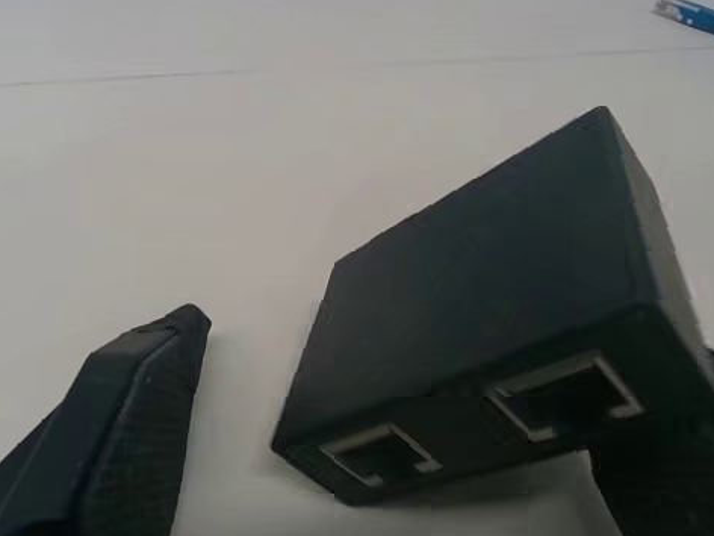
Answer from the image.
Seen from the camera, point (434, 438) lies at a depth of 72 mm.
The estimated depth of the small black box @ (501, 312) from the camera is 68 mm.
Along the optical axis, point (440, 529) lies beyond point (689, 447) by 21 mm.
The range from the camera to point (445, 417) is 70 mm.
